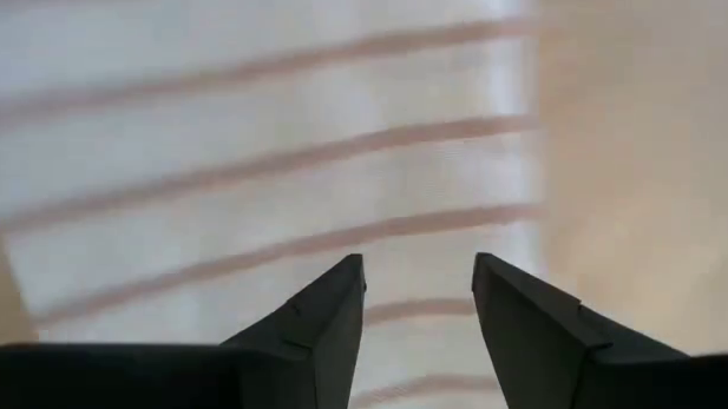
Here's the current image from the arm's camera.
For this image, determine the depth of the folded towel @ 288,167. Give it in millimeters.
Around 145 mm.

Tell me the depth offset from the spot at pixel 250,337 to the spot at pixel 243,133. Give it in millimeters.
Something like 81 mm.

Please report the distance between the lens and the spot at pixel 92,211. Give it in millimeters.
142 mm.

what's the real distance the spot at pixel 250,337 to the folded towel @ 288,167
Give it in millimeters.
91 mm or so.

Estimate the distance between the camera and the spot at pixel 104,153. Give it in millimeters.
Depth: 140 mm.

